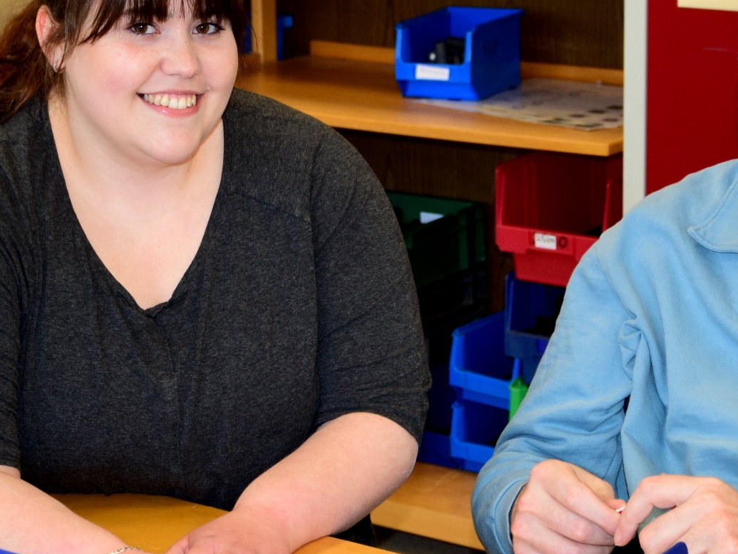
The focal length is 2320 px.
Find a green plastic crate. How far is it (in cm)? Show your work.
Location: (439, 235)
Edge pixels: (389, 194), (475, 265)
Apparent span = √((475 − 389)² + (265 − 194)²) = 112 px
Real span ≈ 13.8 cm
Depth = focal length × real span / apparent span = 2320 × 13.8 / 112 = 285.9 cm
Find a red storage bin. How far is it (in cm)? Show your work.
Location: (555, 209)
Edge pixels: (512, 252), (612, 155)
Apparent span = √((612 − 512)² + (252 − 155)²) = 139 px
Real span ≈ 16.2 cm
Depth = focal length × real span / apparent span = 2320 × 16.2 / 139 = 270.4 cm
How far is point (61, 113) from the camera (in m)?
1.946
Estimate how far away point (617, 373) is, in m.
1.919
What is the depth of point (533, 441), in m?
1.922
